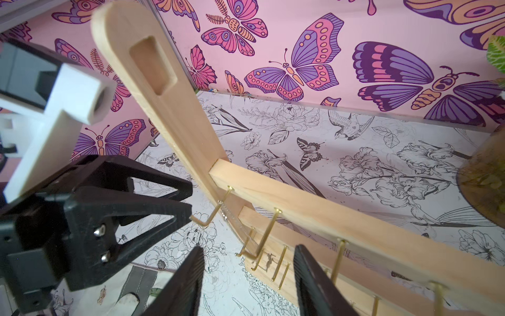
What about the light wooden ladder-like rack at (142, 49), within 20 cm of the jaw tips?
Yep
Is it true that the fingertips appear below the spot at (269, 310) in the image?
Nope.
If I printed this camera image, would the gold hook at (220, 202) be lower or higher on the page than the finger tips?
The gold hook at (220, 202) is higher in the camera image.
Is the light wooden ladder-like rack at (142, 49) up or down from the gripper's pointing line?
Shift up.
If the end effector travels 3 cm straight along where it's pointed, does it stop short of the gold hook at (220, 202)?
Yep
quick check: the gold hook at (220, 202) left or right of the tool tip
It's left for the gold hook at (220, 202).
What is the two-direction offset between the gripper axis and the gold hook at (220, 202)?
It's 2.8 cm left and 2.4 cm down.
